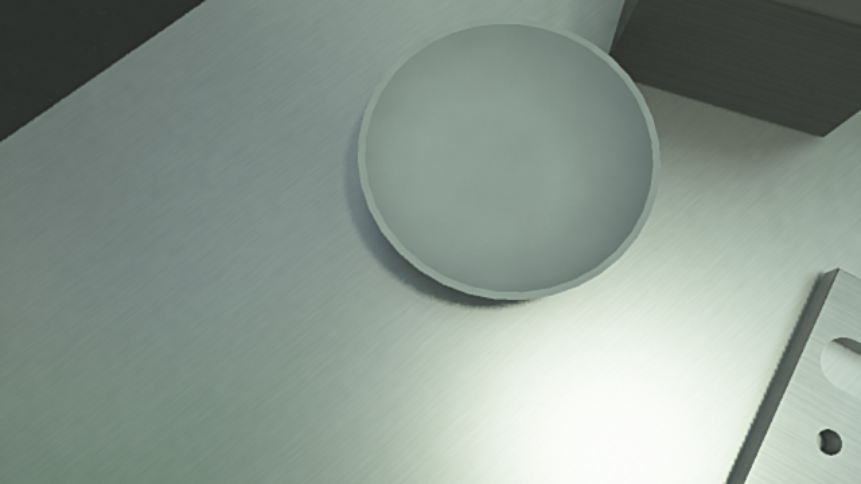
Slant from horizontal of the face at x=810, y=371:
0 degrees
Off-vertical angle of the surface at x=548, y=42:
25 degrees
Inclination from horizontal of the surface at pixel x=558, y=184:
0 degrees
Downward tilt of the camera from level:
75 degrees
